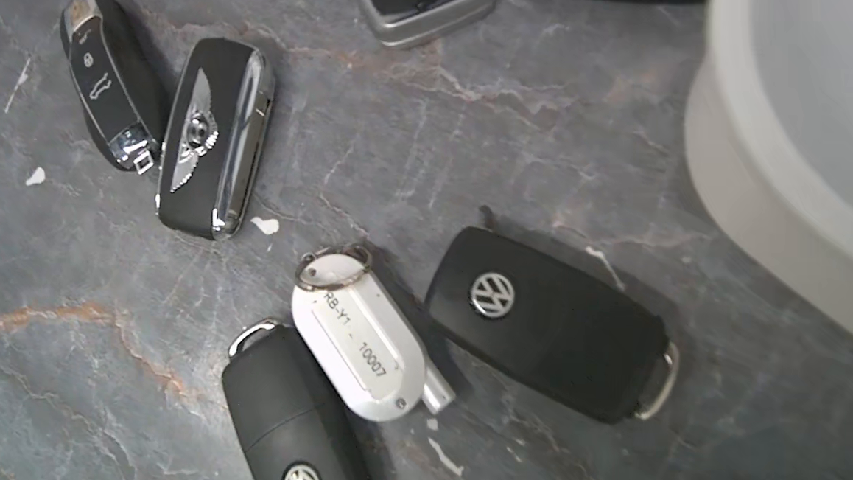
The real-world width of the white tagged key at x=362, y=346 is close to 3.1 centimetres.
The 3D distance between the black key at x=299, y=439 and the white tagged key at x=362, y=346 comes to 3.3 centimetres.
Based on the photo, the length of the white tagged key at x=362, y=346 is estimated at 5.7 centimetres.
